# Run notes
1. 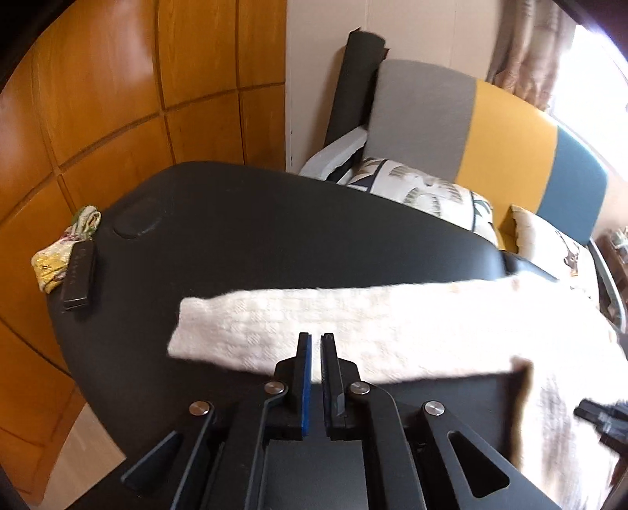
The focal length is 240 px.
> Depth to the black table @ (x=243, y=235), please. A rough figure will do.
339 mm
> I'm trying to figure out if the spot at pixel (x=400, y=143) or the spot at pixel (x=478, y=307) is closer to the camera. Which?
the spot at pixel (x=478, y=307)
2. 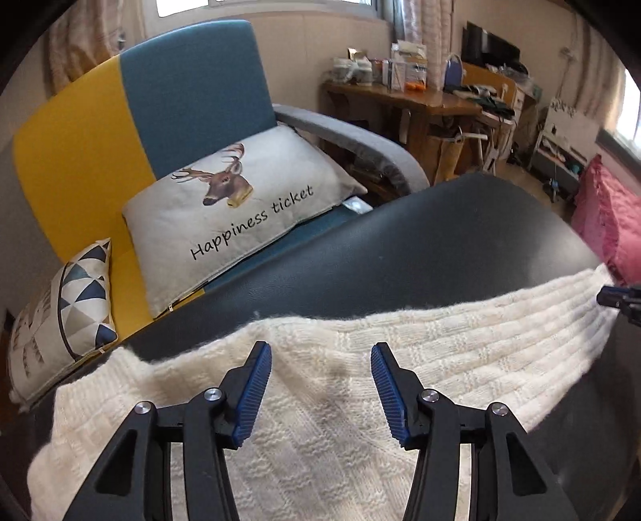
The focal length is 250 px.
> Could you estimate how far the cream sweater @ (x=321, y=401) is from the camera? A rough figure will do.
143 mm
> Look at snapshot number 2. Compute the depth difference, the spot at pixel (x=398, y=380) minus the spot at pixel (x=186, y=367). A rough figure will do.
-60 mm
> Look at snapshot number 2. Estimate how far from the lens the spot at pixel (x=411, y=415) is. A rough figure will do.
69 mm
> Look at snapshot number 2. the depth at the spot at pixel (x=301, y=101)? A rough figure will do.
854 mm
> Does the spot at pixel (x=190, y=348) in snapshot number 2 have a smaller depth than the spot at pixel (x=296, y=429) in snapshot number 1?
no
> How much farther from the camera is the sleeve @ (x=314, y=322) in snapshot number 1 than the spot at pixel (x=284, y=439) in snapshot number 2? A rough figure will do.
115 mm
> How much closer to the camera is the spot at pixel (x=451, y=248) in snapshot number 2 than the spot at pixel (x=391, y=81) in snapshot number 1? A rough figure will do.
427 mm
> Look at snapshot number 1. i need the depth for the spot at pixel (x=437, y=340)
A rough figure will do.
225 mm
